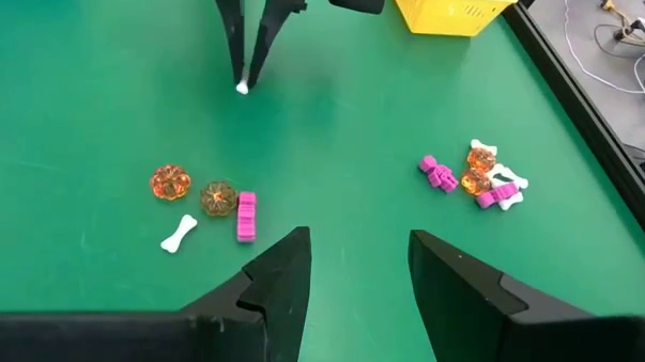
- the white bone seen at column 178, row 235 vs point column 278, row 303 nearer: point column 278, row 303
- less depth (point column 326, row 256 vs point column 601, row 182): point column 326, row 256
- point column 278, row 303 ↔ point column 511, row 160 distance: 31.7 centimetres
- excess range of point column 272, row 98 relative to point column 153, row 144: 4.7 centimetres
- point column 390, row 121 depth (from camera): 31.3 centimetres
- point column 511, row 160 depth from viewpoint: 32.1 centimetres
